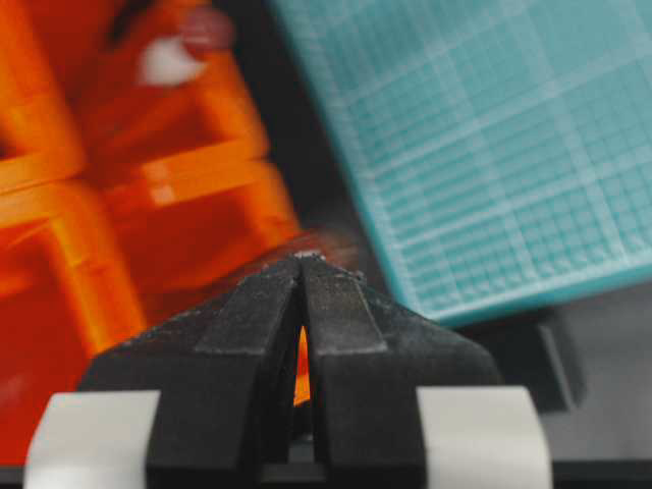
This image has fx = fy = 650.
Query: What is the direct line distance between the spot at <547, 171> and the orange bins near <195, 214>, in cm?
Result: 20.0cm
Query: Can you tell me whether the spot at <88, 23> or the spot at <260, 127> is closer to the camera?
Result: The spot at <88, 23>
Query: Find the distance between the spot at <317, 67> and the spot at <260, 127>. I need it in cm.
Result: 6.5cm
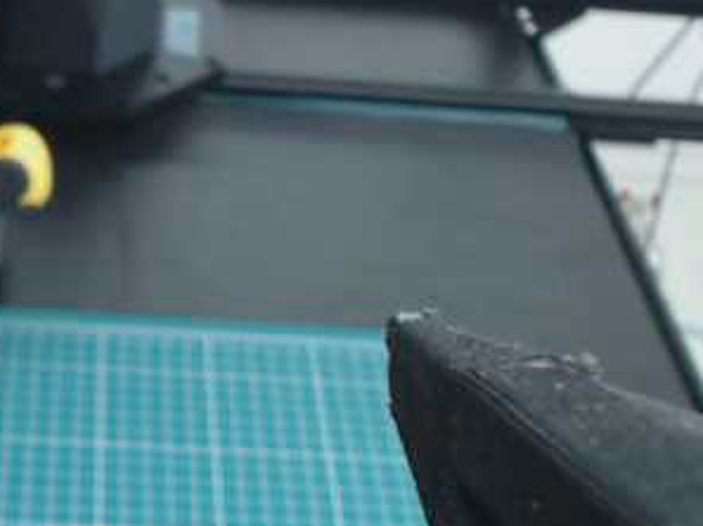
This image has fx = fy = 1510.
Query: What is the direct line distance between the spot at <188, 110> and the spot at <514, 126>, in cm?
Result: 20.2cm
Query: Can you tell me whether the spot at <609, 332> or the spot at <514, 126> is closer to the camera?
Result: The spot at <609, 332>
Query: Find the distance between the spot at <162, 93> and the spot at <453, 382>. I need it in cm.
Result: 75.5cm
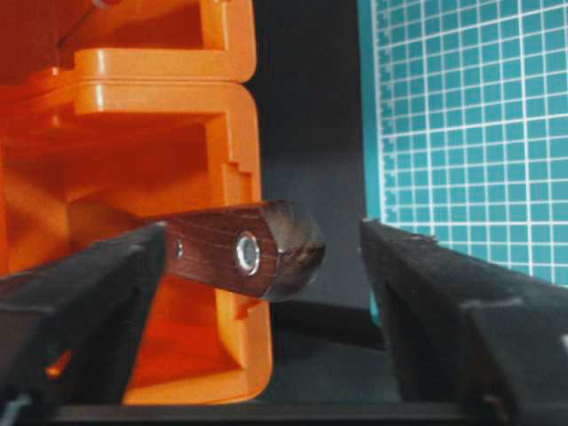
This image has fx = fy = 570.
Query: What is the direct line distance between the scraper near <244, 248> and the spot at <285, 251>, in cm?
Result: 1.4cm
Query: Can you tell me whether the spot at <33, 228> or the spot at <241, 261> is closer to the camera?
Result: The spot at <241, 261>
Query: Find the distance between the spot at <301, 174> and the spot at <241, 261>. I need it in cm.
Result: 20.5cm
